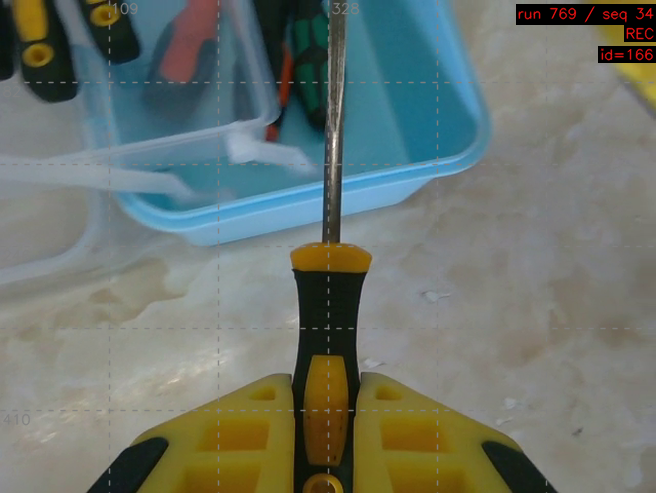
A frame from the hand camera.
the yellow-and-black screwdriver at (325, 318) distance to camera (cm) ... 8.2
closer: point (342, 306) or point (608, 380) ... point (342, 306)
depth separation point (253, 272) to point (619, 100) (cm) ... 6.1
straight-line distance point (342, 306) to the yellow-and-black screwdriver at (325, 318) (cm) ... 0.4
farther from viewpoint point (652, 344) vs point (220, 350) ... point (652, 344)
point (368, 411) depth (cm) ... 7.3
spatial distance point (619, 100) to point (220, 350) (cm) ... 31.0
